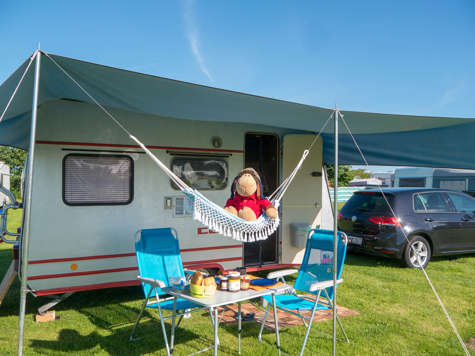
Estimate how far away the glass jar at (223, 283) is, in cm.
297.9
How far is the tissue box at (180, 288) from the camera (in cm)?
297.5
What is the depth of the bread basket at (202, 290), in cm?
272.7
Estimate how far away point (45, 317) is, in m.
3.754
